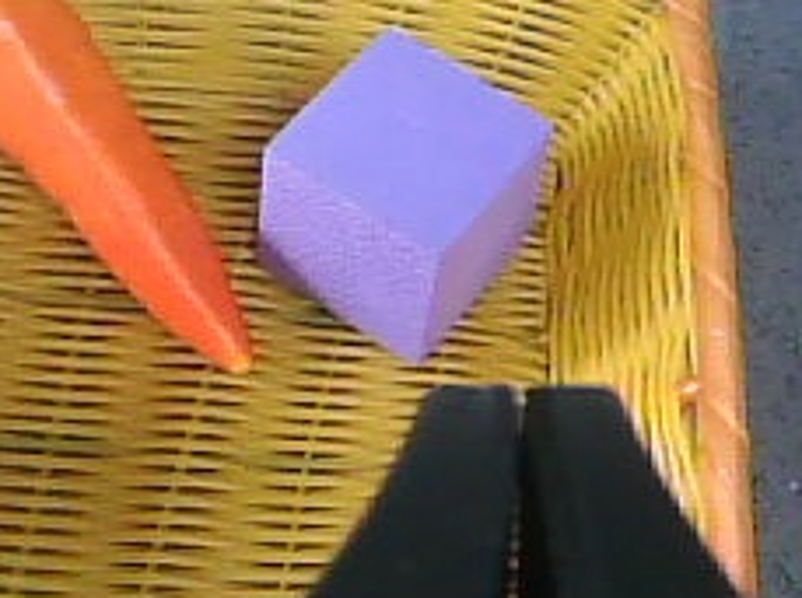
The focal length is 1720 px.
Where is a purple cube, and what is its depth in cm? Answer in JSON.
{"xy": [401, 183], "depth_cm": 47.5}
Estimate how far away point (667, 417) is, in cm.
46.6
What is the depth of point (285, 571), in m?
0.462
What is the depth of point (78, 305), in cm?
50.0
